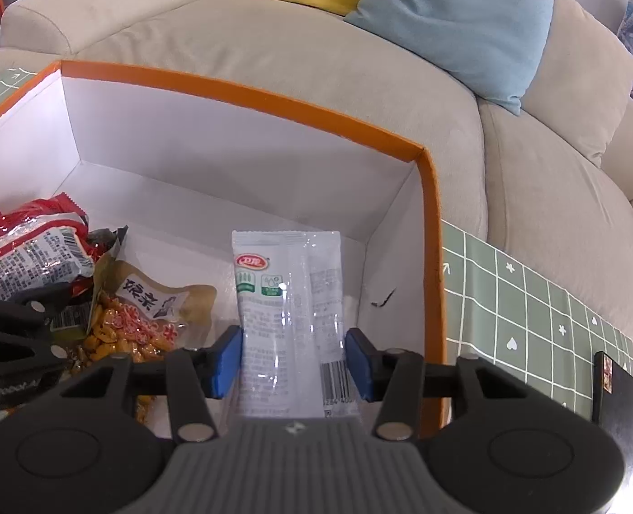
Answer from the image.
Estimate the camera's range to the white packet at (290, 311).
~143 millimetres
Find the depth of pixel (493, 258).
~342 millimetres
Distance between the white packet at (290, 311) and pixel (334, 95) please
~366 millimetres
